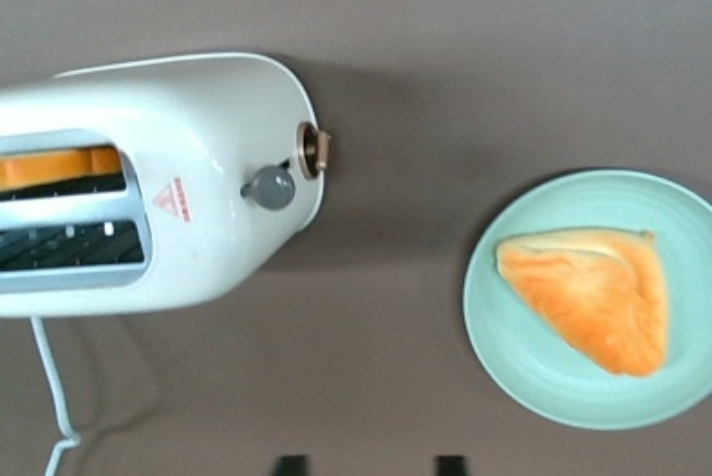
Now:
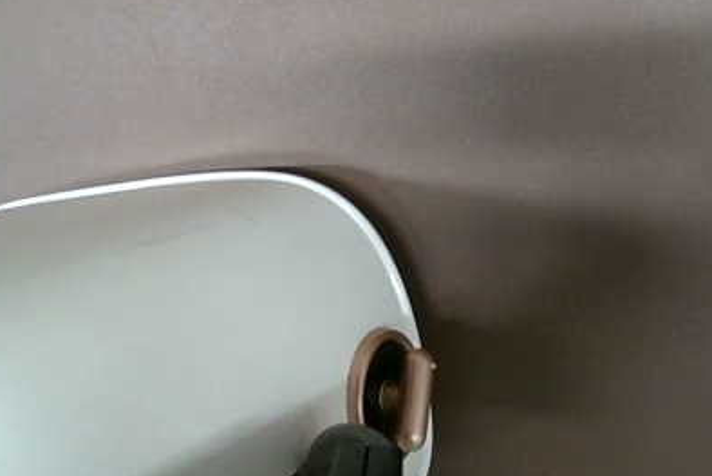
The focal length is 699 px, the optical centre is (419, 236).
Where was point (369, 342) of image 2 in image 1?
[302, 126]
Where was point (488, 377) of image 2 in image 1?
[349, 156]
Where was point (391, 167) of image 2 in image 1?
[304, 54]
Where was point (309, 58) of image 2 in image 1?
[263, 0]
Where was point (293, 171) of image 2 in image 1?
[250, 56]
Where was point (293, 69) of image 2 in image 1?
[253, 5]
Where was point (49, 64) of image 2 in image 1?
out of view
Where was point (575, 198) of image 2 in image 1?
[389, 68]
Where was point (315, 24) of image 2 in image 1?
out of view
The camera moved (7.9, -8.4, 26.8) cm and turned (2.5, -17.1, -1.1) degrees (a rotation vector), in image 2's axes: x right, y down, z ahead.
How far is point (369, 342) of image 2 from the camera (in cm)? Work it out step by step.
Match in image 1: (302, 126)
Lens distortion: small
Corrected for the turn = (302, 126) rotated by (-2.5, 17.1, 1.1) degrees = (514, 158)
Parallax in y = 158 − 342 = -184 px
Pixels from centre = 158 − 236 = -78 px
Depth = (focal length × move down − pixels from centre × move ahead) ÷ parallax = (699 × (-8.4) − (-78) × 26.8) ÷ (-184) = (-5871.6 − (-2090.4)) ÷ (-184) = -3781.2 ÷ (-184) = 20.6 cm
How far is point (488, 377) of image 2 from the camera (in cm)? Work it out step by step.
Match in image 1: (349, 156)
Lens distortion: small
Corrected for the turn = (349, 156) rotated by (-2.5, 17.1, 1.1) degrees = (561, 187)
Parallax in y = 187 − 377 = -190 px
Pixels from centre = 187 − 236 = -49 px
Depth = (focal length × move down − pixels from centre × move ahead) ÷ parallax = (699 × (-8.4) − (-49) × 26.8) ÷ (-190) = (-5871.6 − (-1313.2)) ÷ (-190) = -4558.4 ÷ (-190) = 24.0 cm
